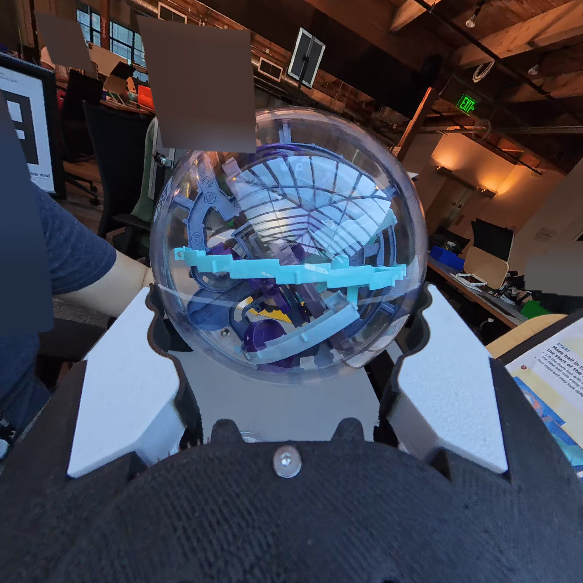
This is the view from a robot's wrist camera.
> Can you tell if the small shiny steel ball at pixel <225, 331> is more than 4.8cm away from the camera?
Yep.
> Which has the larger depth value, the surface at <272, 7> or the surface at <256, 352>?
The surface at <272, 7>.
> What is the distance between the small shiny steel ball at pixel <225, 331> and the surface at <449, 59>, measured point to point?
About 627.2cm.
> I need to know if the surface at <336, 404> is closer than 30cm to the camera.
Nope.
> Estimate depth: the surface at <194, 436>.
About 32.5cm.
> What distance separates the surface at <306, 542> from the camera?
About 4.0cm.
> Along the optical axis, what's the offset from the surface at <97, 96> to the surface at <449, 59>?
About 200.8cm.
